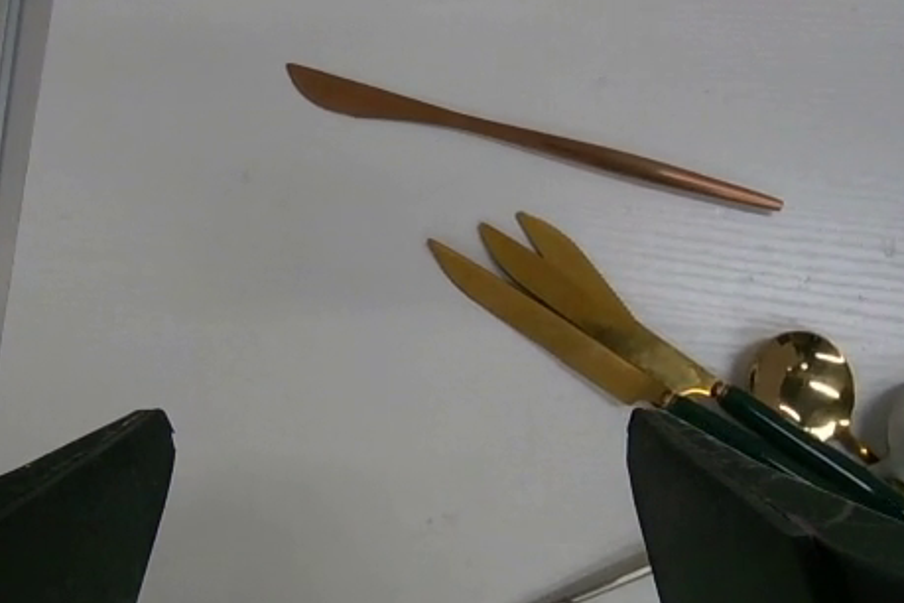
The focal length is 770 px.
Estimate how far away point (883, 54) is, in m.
0.306
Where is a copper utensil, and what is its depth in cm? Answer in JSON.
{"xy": [353, 99], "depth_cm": 32.8}
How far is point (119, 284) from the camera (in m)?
0.334
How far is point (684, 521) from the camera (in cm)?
11.9
